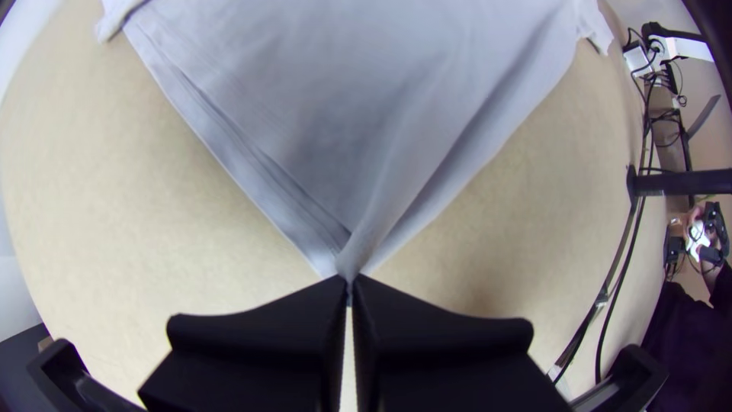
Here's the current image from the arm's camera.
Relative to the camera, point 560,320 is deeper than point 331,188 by 2.7 cm.
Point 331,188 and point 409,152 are 4.8 cm apart.
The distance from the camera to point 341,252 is 13.6 cm.
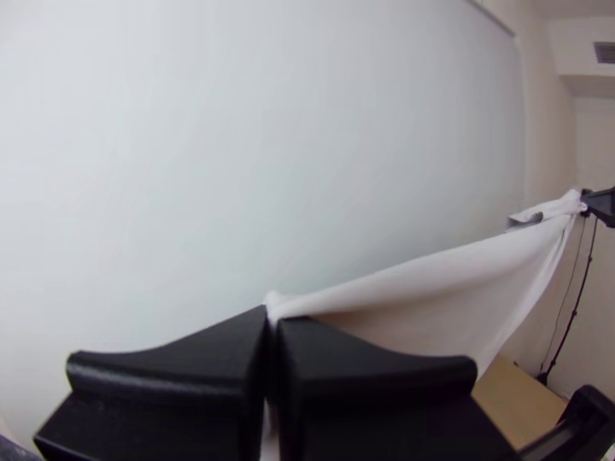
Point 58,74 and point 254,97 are 39.1 cm apart.
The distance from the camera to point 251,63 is 47.7 cm.
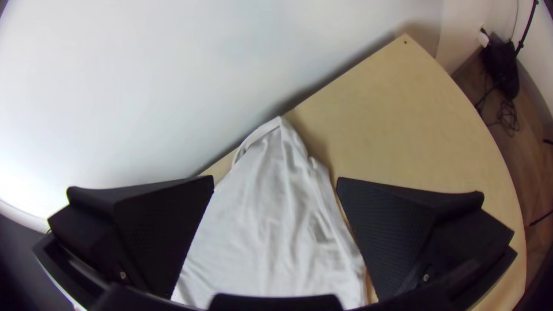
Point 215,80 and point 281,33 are 13.6 cm apart.
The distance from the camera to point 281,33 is 29.6 cm.
